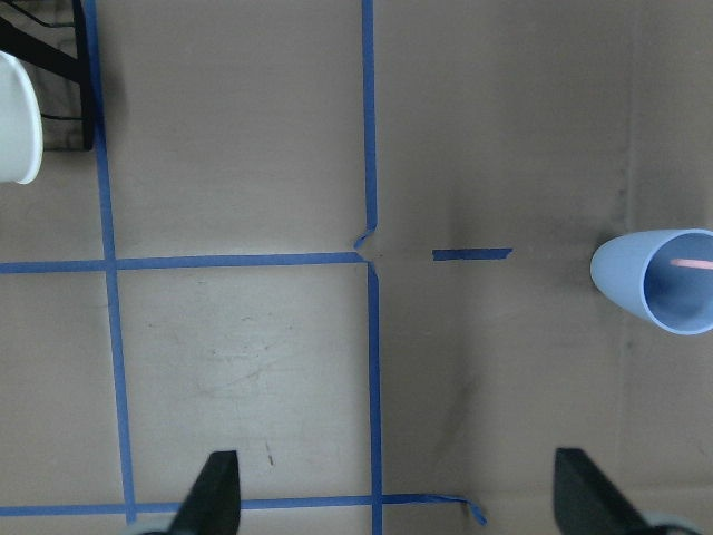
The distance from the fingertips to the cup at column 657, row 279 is 40.1 cm.
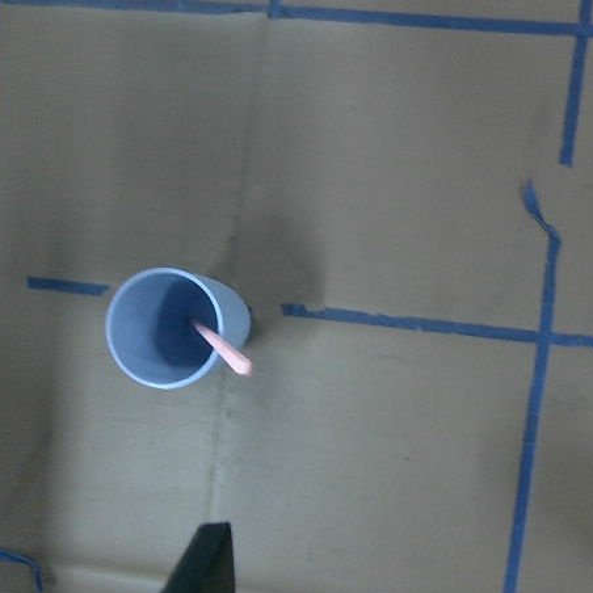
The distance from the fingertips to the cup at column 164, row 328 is 34.8 cm.
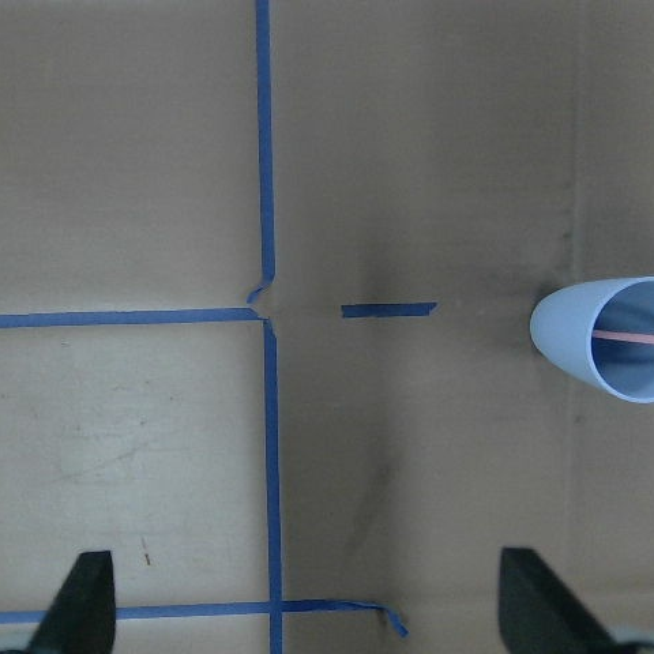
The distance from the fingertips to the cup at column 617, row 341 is 40.1 cm.
